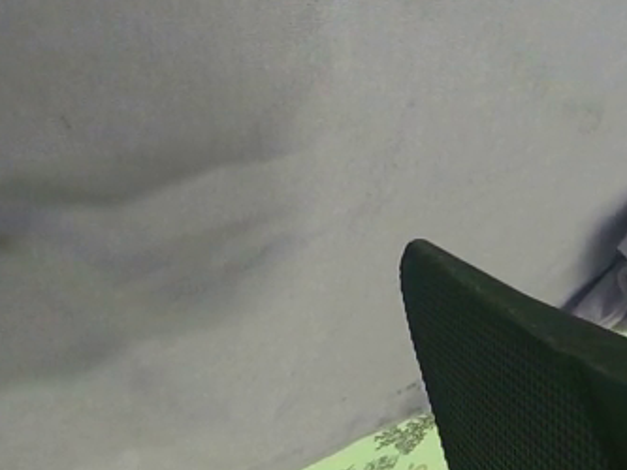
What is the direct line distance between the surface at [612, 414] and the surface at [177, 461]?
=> Measured in 3D, the distance from the surface at [612, 414] to the surface at [177, 461] is 170 mm.
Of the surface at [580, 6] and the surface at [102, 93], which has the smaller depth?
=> Comparing how far the surface at [580, 6] and the surface at [102, 93] are from the camera, the nearer is the surface at [102, 93].
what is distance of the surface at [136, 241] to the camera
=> The surface at [136, 241] lies at roughly 162 mm from the camera.
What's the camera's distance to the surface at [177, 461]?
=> The surface at [177, 461] sits 227 mm from the camera.
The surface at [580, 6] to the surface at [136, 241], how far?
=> The 3D distance between the surface at [580, 6] and the surface at [136, 241] comes to 124 mm.
